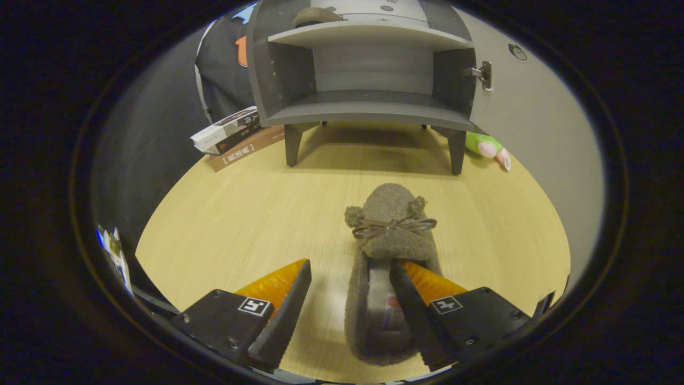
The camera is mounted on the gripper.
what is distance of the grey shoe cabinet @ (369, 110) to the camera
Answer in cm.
21.9

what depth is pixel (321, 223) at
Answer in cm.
24.0

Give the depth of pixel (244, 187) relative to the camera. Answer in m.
0.317

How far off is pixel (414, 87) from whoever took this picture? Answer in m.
0.368

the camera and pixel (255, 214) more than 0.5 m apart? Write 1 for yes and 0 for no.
0

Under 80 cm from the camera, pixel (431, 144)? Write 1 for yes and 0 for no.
1

